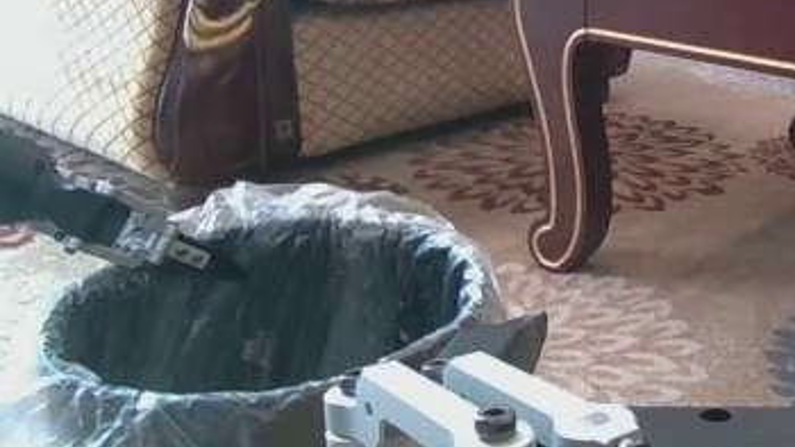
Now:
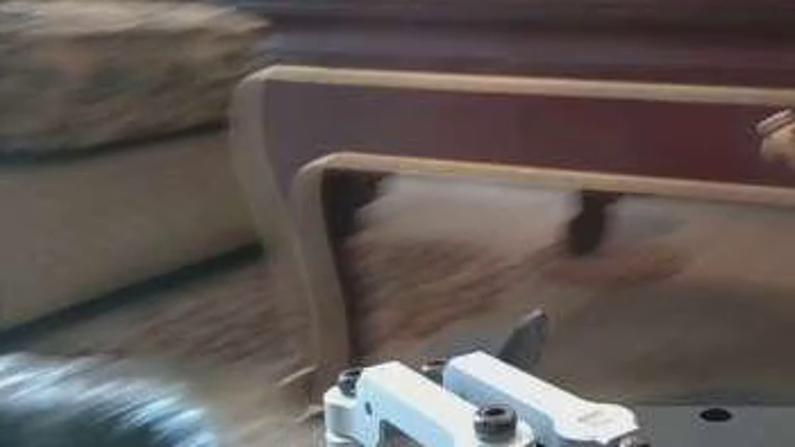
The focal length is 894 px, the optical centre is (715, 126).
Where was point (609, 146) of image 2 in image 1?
out of view
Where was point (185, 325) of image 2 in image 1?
[449, 171]
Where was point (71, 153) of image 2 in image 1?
[367, 7]
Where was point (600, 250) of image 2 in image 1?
out of view
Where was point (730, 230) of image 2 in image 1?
out of view
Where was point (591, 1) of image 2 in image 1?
out of view
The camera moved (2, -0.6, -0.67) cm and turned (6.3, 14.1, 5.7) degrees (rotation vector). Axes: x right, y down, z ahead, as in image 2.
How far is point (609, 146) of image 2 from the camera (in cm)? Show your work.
In image 1: out of view, so can't triangulate
Depth: about 86.7 cm
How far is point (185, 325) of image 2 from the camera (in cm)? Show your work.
In image 1: (449, 171)
Lens distortion: small
Corrected for the turn = (449, 171) rotated by (-6.3, -14.1, -5.7) degrees = (191, 324)
Parallax in x = 191 - 185 = 6 px, too small to triangulate
Depth: about 130.7 cm
